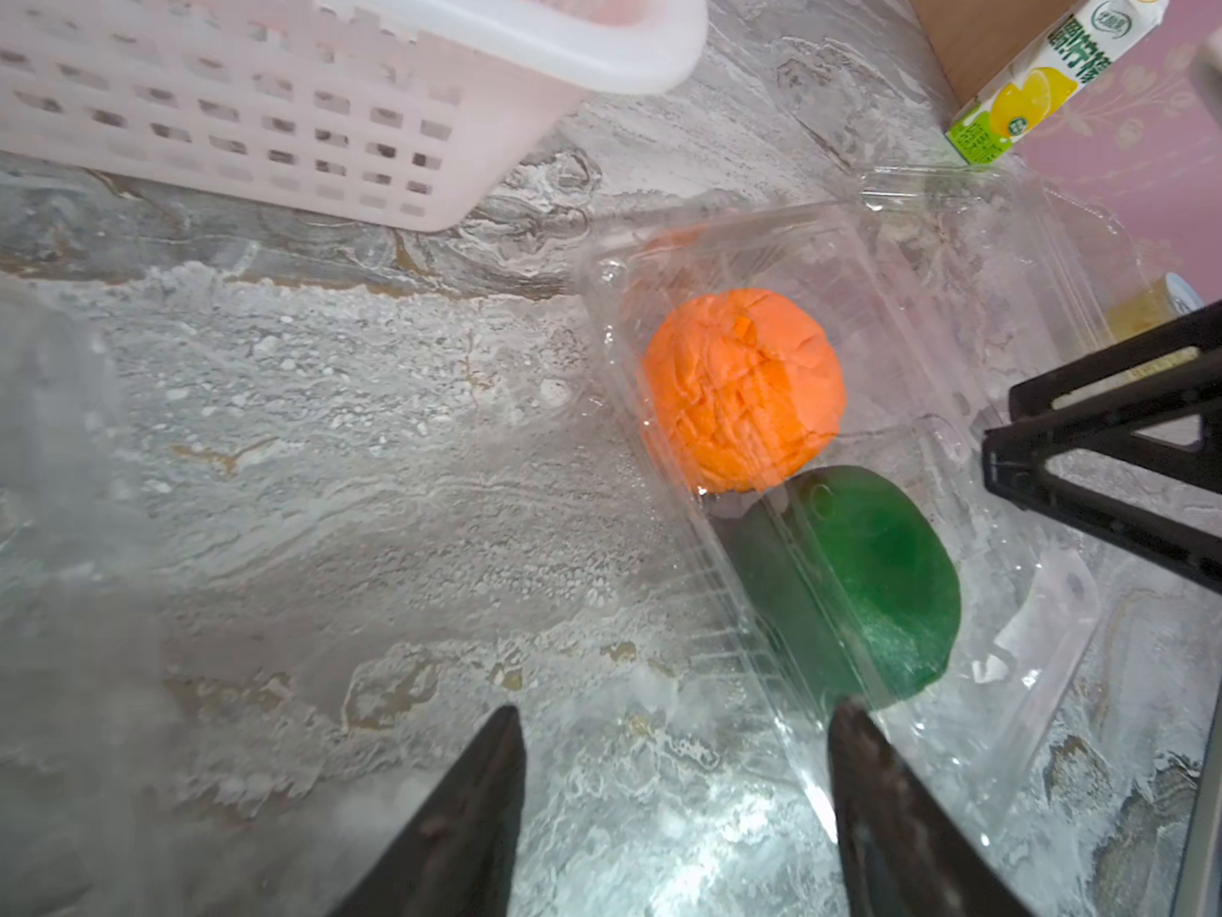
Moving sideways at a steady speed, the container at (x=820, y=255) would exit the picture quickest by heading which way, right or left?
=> right
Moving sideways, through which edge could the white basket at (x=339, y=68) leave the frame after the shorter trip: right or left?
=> left
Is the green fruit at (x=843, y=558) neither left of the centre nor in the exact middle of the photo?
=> yes
